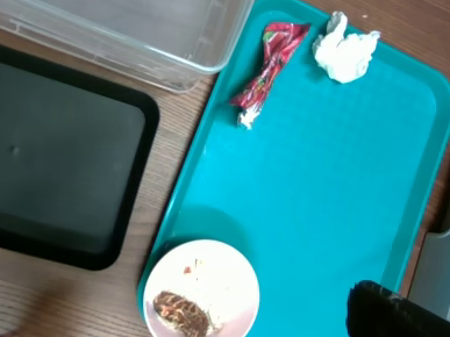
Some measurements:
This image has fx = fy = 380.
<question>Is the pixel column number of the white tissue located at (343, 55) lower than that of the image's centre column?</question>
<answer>no</answer>
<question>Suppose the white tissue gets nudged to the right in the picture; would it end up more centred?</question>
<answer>no</answer>
